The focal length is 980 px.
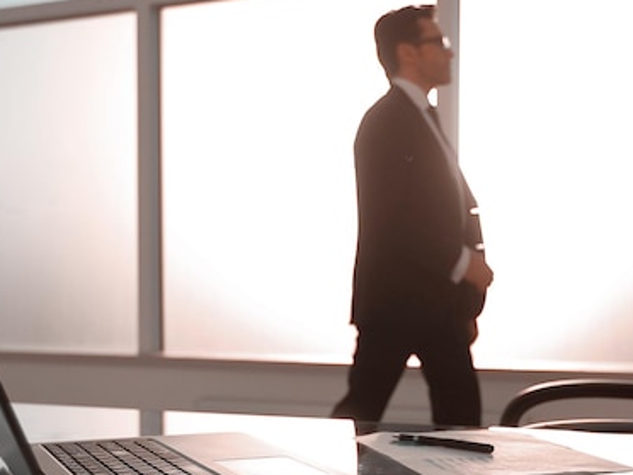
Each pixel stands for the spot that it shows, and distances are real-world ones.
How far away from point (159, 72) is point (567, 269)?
6.91ft

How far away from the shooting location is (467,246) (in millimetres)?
3048

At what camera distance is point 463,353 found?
3048 mm

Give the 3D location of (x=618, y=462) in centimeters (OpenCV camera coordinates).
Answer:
(35, 26, 112)

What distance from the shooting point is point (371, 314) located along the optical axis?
2.98 metres

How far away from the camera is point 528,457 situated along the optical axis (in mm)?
1134

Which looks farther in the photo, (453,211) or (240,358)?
(240,358)

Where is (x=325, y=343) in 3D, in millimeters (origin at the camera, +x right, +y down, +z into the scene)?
(42, 464, 4302)

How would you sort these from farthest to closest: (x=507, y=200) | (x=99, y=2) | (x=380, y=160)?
(x=99, y=2), (x=507, y=200), (x=380, y=160)

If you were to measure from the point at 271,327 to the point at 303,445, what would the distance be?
3153mm

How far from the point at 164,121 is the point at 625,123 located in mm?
2111

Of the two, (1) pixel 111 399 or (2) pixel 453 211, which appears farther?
(1) pixel 111 399

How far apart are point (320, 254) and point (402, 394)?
718 millimetres

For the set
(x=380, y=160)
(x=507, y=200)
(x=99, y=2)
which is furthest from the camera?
(x=99, y=2)

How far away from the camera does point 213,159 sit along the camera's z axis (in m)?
4.55

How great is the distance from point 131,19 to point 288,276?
1.46 m

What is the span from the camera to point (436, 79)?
312 cm

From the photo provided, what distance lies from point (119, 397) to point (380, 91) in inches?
73.9

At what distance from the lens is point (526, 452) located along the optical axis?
1.17m

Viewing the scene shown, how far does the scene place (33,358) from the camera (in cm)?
483

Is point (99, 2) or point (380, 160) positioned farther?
point (99, 2)

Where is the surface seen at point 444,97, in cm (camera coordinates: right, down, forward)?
(53, -57, 403)

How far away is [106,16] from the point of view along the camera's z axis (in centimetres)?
478
